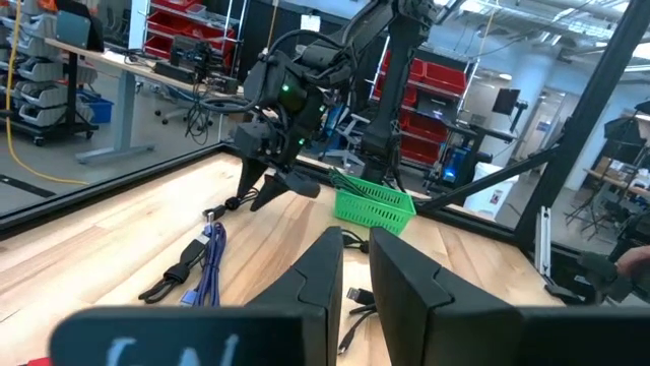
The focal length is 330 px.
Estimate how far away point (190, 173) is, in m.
0.62
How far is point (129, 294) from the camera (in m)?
0.31
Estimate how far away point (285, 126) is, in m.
0.48
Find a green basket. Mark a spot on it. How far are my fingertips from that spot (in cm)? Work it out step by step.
Where the fingertips would meet: pixel (358, 243), depth ≈ 11.0 cm
Green basket: pixel (387, 211), depth ≈ 59.0 cm
Ahead = object depth − fingertip depth = 59.0 − 11.0 = 48.0 cm
Right of the fingertips ≈ 9.7 cm
Down from the fingertips ≈ 2.7 cm
Straight-line distance = √(ahead² + right² + down²) = √(48.0² + 9.7² + 2.7²) = 49.0 cm
